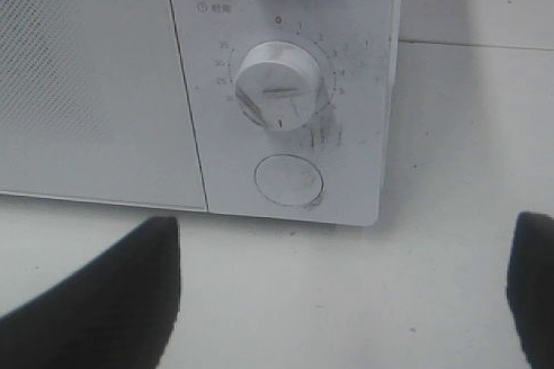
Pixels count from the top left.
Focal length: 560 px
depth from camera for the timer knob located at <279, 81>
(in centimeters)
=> about 23.3 cm
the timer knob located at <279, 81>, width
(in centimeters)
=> about 3.6 cm
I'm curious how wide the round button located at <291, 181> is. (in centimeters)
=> about 3.5 cm
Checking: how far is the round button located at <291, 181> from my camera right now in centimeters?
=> about 28.7 cm
